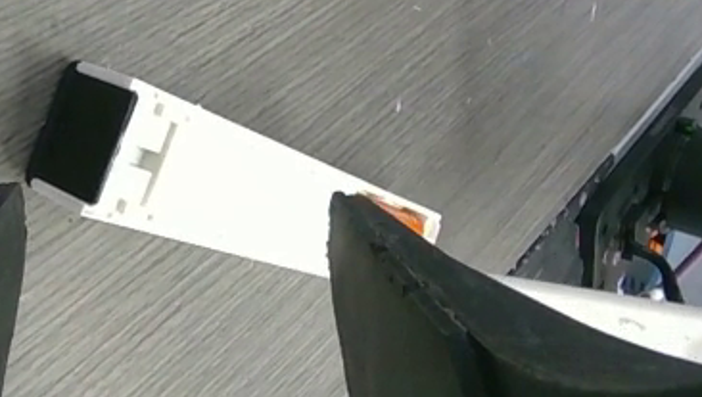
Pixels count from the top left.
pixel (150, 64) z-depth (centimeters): 19
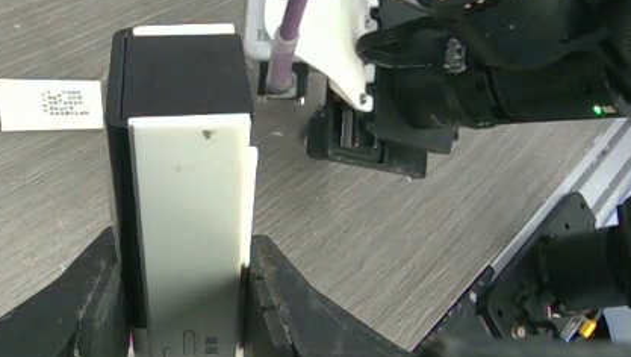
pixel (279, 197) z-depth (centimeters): 43
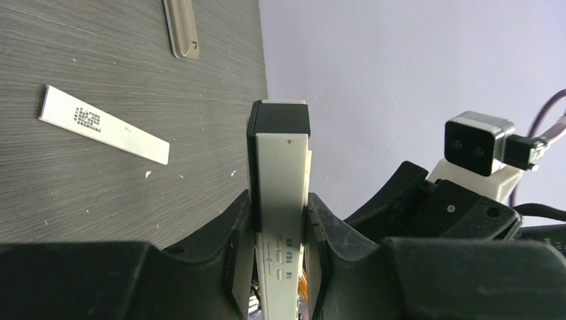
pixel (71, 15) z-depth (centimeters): 24
